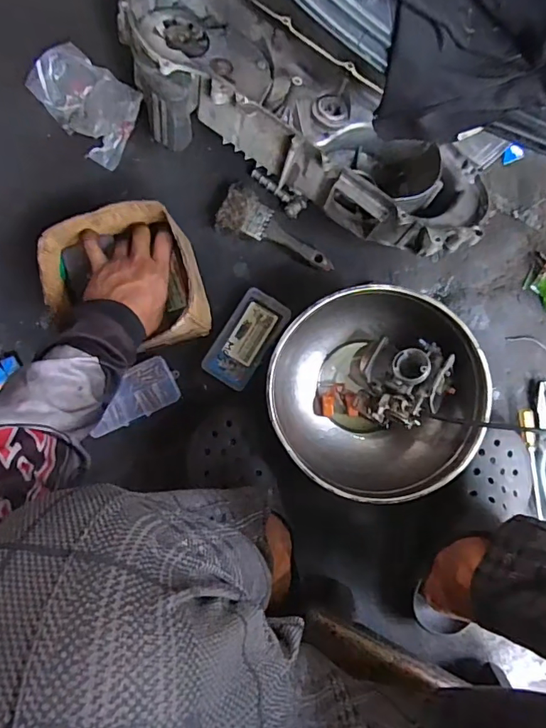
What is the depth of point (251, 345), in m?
0.63
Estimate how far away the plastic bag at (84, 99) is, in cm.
61.8
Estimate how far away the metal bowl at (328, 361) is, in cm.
59.4
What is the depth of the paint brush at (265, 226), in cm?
63.3
